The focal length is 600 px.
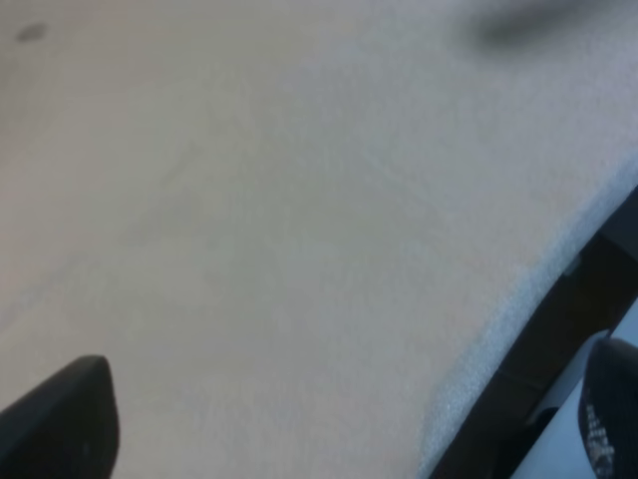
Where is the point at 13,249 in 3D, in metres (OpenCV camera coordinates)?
(-0.203, 0.004, 0.398)

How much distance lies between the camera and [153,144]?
17.93 inches

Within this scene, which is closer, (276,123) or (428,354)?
(428,354)

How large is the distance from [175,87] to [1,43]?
0.490 feet

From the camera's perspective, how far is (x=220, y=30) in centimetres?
52.3

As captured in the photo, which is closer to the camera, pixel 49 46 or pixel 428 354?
pixel 428 354

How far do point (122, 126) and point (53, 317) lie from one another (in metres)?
0.160

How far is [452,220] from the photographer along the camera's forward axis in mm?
392

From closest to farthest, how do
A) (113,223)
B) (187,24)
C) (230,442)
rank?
(230,442), (113,223), (187,24)

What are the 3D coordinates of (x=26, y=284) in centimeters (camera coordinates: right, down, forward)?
(-18.9, 2.6, 38.6)

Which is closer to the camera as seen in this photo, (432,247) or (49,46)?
(432,247)

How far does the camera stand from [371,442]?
0.328 m

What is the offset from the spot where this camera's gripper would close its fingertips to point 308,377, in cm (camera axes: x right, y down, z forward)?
(-1.3, 5.0, 23.5)

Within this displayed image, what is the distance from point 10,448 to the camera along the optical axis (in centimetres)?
8.8

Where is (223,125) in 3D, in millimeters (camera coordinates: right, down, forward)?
(-78, -91, 468)

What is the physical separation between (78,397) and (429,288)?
0.280 m

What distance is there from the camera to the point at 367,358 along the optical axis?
13.75 inches

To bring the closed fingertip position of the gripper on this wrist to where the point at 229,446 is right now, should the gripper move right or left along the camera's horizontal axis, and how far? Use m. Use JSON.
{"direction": "left", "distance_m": 0.056}

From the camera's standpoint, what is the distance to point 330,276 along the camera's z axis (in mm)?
379

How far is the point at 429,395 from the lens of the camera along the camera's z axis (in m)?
0.335

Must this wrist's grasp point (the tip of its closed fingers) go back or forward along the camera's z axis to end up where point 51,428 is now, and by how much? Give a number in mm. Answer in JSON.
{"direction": "back", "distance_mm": 25}

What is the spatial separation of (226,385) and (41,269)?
0.146 metres

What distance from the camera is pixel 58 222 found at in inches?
16.23

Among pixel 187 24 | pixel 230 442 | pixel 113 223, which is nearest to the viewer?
pixel 230 442

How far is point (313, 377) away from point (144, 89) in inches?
10.78

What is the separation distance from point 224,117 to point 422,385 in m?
0.259

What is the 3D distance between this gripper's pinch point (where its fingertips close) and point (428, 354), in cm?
23.1
